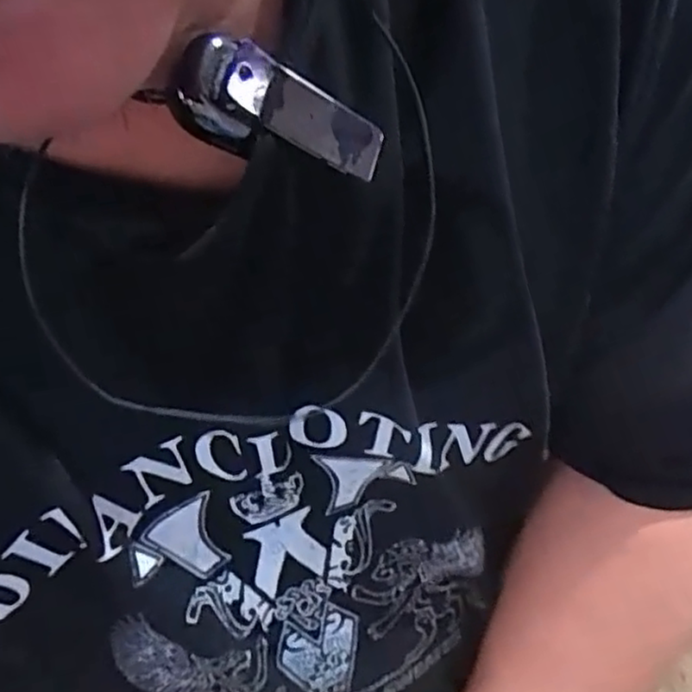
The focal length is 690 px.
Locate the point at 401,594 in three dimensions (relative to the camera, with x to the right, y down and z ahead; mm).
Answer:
(26, 116, 318)

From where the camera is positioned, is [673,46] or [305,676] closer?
[673,46]

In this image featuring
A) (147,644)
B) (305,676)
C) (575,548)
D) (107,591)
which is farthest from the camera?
(575,548)

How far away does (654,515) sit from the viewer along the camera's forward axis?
0.319 m

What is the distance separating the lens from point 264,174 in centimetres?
17.7

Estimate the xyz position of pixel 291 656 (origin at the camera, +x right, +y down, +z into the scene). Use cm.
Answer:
(-2.4, 13.6, 30.1)

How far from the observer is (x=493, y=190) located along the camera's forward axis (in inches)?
8.25

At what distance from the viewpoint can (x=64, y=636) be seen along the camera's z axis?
0.265 meters

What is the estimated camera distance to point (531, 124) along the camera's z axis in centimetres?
21.3

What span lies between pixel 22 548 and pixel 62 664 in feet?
0.273

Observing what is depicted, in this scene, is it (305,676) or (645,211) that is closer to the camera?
(645,211)

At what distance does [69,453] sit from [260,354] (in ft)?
0.221

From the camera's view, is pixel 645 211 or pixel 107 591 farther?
pixel 107 591

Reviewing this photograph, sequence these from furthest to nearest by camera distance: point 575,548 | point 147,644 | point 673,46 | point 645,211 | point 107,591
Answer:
point 575,548
point 147,644
point 107,591
point 645,211
point 673,46

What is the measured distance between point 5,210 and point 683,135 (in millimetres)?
203

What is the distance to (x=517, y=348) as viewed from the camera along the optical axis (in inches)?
9.40

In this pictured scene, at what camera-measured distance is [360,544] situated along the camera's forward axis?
0.296m

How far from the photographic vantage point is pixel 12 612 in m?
0.242

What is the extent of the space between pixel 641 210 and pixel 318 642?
0.729ft

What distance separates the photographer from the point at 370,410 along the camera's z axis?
244 mm

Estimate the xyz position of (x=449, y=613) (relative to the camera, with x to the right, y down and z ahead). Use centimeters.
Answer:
(5.2, 13.4, 34.4)

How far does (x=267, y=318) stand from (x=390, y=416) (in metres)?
0.063

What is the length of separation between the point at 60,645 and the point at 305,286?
18.0 centimetres
